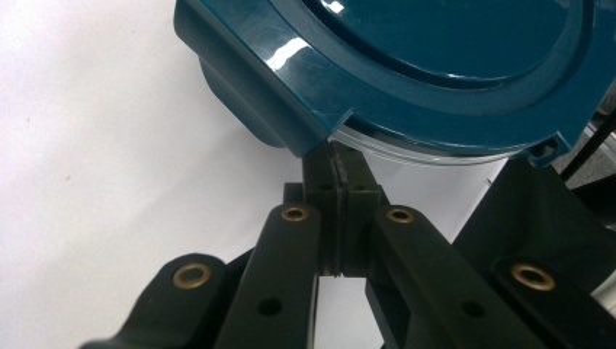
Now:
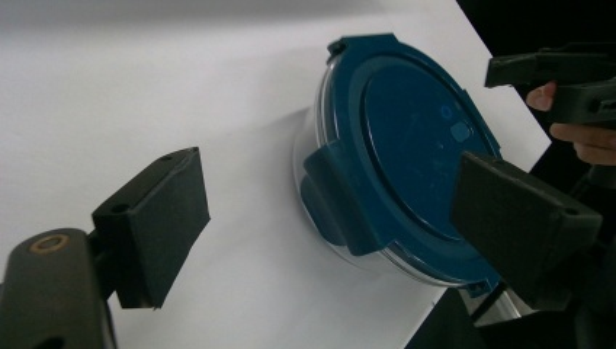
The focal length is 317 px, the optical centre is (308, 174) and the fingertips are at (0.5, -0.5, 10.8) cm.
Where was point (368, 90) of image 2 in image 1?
out of view
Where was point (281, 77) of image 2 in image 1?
out of view
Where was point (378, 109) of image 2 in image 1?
out of view
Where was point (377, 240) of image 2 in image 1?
[317, 122]
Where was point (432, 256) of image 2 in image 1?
[438, 123]
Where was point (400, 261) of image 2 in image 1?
[378, 144]
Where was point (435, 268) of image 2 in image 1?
[447, 141]
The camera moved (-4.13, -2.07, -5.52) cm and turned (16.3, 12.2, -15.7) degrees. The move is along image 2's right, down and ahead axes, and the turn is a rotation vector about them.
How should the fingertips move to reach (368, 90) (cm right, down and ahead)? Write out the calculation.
Same point in image 1: out of view, so can't triangulate
Depth by eye ≈ 16.3 cm
Right of the camera = (x - centre x) · depth / focal length = (368 - 308) · 16.3 / 317 = 3.1 cm
Down from the camera = (y - centre y) · depth / focal length = (90 - 174) · 16.3 / 317 = -4.3 cm
Offset = (right, down, depth) - fingertips = (3.1, -4.3, 16.3) - (0.5, -0.5, 10.8) = (2.6, -3.8, 5.5) cm
Between the fingers? no
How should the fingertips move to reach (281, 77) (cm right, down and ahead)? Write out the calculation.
Same point in image 1: out of view, so can't triangulate
Depth by eye ≈ 23.1 cm
Right of the camera = (x - centre x) · depth / focal length = (281 - 308) · 23.1 / 317 = -2.0 cm
Down from the camera = (y - centre y) · depth / focal length = (77 - 174) · 23.1 / 317 = -7.1 cm
Offset = (right, down, depth) - fingertips = (-2.0, -7.1, 23.1) - (0.5, -0.5, 10.8) = (-2.5, -6.6, 12.3) cm
Between the fingers? no
